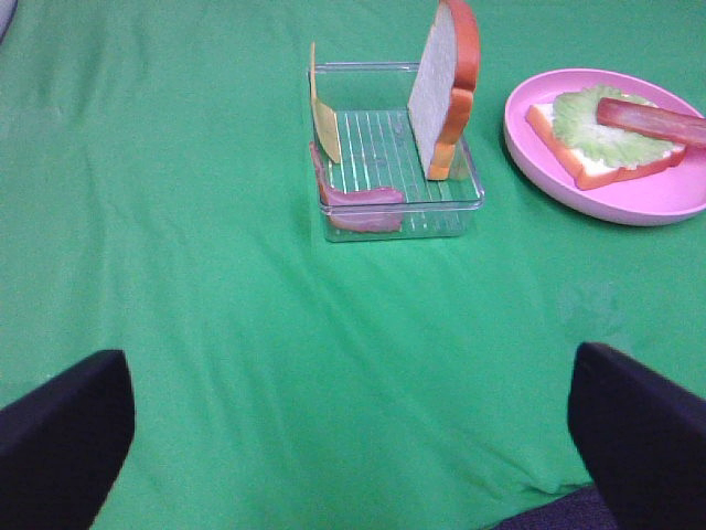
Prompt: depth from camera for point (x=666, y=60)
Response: That's 658 mm.

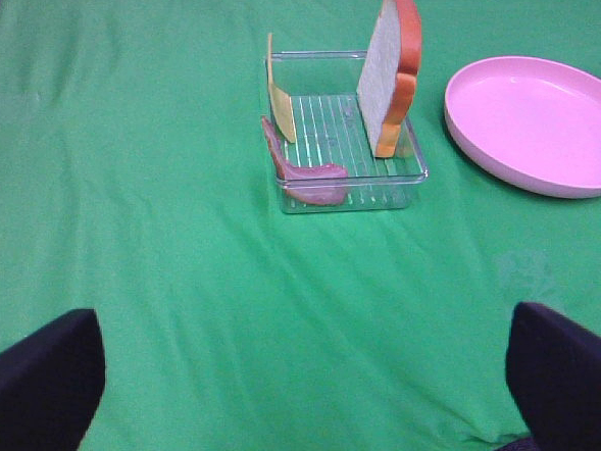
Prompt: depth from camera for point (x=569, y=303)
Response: That's 414 mm.

